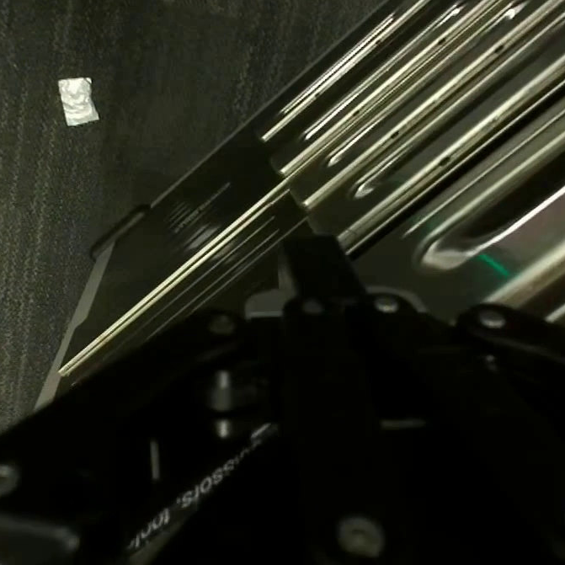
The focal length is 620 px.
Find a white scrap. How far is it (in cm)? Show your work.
Position in the image: (77, 101)
Opposite edges: (73, 77), (83, 124)
Size in the image = √((83 - 73)² + (124 - 77)²) = 48 px
Physical size ≈ 7.6 cm
Distance from the camera = focal length × physical size / size in the image = 620 × 7.6 / 48 = 98.2 cm
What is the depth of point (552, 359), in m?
0.108
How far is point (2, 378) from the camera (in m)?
1.171
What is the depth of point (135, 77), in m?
1.006
